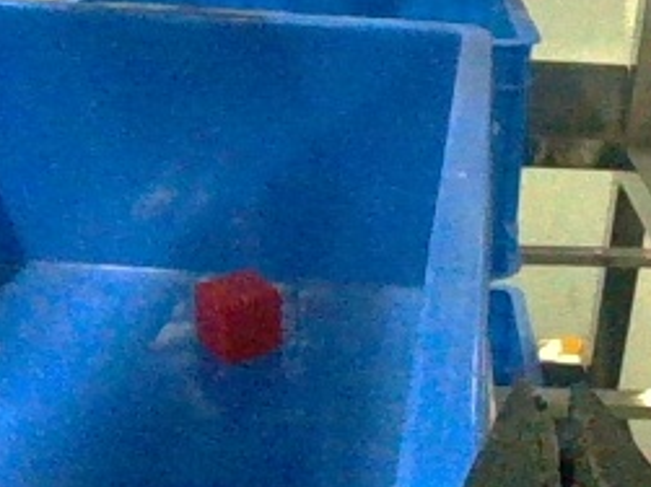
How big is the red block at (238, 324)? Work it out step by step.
True size ~ 4.9 cm
Edge pixels: (238, 273), (238, 361)
Size in the image = 361 - 273 = 88 px
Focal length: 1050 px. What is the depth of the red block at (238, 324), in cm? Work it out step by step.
Distance = focal length * true size / size in the image = 1050 * 4.9 / 88 = 58.5 cm
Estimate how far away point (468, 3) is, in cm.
102.2
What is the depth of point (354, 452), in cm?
50.6
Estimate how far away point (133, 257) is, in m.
0.66
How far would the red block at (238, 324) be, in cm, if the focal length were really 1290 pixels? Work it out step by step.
Distance = focal length * true size / size in the image = 1290 * 4.9 / 88 = 71.8 cm
